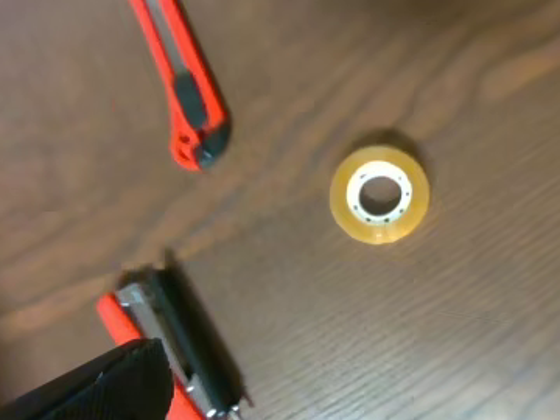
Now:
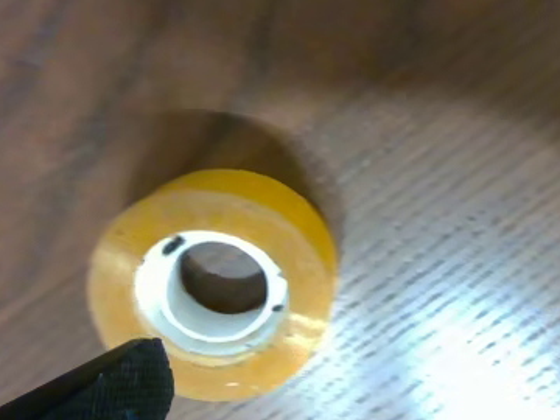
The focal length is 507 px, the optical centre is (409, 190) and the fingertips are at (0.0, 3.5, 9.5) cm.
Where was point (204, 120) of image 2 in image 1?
[383, 131]
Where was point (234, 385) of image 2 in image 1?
[379, 236]
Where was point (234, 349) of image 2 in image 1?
[381, 223]
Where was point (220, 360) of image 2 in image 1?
[374, 226]
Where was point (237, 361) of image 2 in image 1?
[382, 226]
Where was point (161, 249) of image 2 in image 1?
[361, 173]
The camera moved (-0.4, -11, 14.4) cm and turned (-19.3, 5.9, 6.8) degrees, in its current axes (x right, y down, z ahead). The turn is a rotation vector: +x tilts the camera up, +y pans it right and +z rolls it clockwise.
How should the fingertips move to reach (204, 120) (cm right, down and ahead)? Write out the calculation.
In image 1: (383, 131)
Lens distortion: small
Without the rotation = (383, 131) rotated by (19.3, -5.9, -6.8) degrees = (306, -51)
Shift in y = -51 - 120 = -171 px
Pixels from centre = -51 - 190 = -241 px
Depth = (focal length * move down - pixels from centre * move ahead) / shift = (507 * (-11) - (-241) * 14.4) / (-171) = (-5577 - (-3470.4)) / (-171) = -2106.6 / (-171) = 12.3 cm
Right of the camera = (x - centre x) * depth / focal length = (204 - 409) * 12.3 / 507 = -5.0 cm
Down from the camera = (y - centre y) * depth / focal length = (120 - 190) * 12.3 / 507 = -1.7 cm
From the fingertips = (right, down, depth) - fingertips = (-5.0, -1.7, 12.3) - (0.0, 3.5, 9.5) = (-5.0, -5.2, 2.8) cm
Between the fingers? no
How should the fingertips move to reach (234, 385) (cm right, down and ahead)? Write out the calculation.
In image 1: (379, 236)
Lens distortion: small
Without the rotation = (379, 236) rotated by (19.3, -5.9, -6.8) degrees = (320, 69)
Shift in y = 69 - 385 = -316 px
Pixels from centre = 69 - 190 = -121 px
Depth = (focal length * move down - pixels from centre * move ahead) / shift = (507 * (-11) - (-121) * 14.4) / (-316) = (-5577 - (-1742.4)) / (-316) = -3834.6 / (-316) = 12.1 cm
Right of the camera = (x - centre x) * depth / focal length = (234 - 409) * 12.1 / 507 = -4.2 cm
Down from the camera = (y - centre y) * depth / focal length = (385 - 190) * 12.1 / 507 = 4.7 cm
From the fingertips = (right, down, depth) - fingertips = (-4.2, 4.7, 12.1) - (0.0, 3.5, 9.5) = (-4.2, 1.2, 2.6) cm
Between the fingers? no
